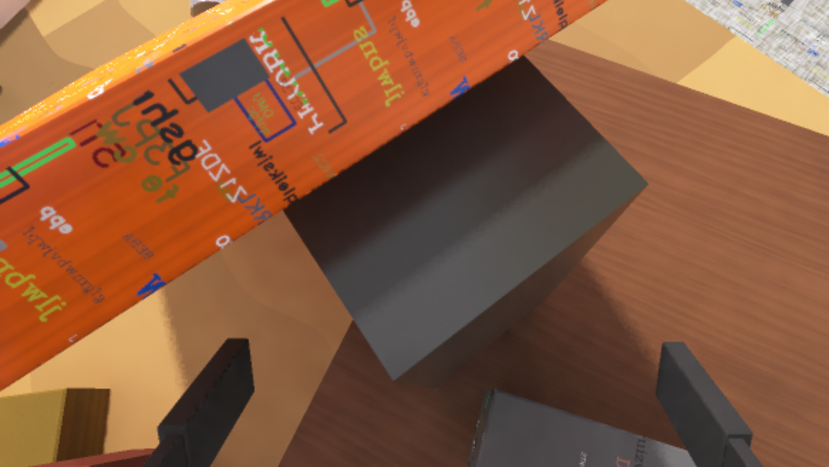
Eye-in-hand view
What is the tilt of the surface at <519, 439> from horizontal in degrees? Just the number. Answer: 0
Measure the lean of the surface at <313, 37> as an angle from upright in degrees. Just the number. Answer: 42
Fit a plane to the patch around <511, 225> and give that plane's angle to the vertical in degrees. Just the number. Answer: 90
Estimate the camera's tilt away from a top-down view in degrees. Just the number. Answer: 18
